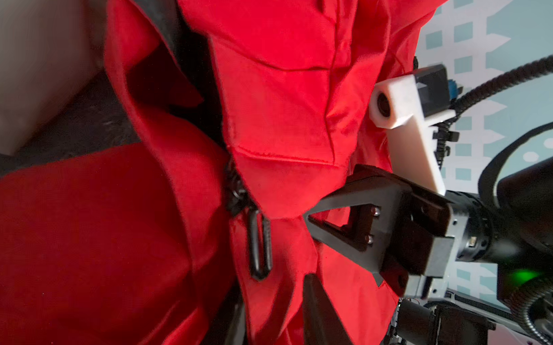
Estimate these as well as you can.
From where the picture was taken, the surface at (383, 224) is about 16.4 cm away.
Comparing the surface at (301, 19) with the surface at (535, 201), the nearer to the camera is the surface at (301, 19).
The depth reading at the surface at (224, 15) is 6.9 cm.
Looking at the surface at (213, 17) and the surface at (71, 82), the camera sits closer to the surface at (213, 17).
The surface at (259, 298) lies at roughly 8.5 cm from the camera.
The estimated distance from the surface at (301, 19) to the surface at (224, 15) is 3.3 cm.
